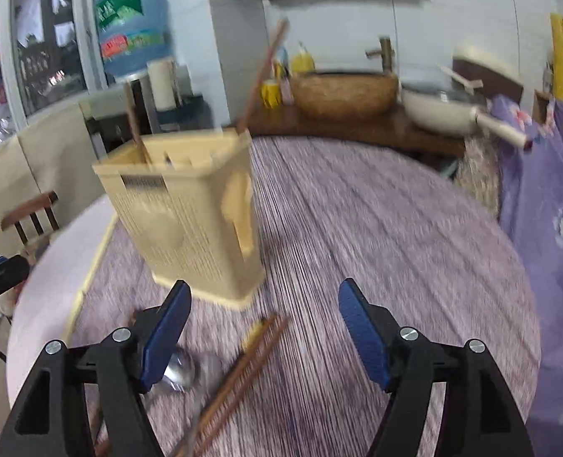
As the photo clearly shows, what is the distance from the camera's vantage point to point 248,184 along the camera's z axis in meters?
0.209

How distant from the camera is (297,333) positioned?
0.220 meters

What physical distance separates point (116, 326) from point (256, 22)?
118.2cm

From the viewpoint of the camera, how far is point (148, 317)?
0.258 ft

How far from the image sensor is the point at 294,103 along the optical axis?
98.8cm

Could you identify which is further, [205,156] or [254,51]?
[254,51]

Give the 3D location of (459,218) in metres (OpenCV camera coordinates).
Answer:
(0.267, -0.011, 0.317)

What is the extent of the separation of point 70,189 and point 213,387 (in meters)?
1.003

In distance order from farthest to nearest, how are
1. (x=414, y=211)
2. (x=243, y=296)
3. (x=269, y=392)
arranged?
1. (x=414, y=211)
2. (x=243, y=296)
3. (x=269, y=392)

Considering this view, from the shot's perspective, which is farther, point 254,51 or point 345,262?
point 254,51

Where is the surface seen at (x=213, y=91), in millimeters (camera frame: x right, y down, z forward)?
(-244, -504, 826)

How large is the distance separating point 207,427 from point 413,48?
1.224m

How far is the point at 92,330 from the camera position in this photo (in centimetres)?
21.8

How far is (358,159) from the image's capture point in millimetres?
492

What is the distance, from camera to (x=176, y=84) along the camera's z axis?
0.673 m

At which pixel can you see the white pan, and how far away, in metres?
(447,110), 0.510 metres

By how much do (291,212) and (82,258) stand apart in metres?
0.342

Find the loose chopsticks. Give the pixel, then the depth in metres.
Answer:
(238, 379), 0.184 metres

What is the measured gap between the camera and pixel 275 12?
862mm
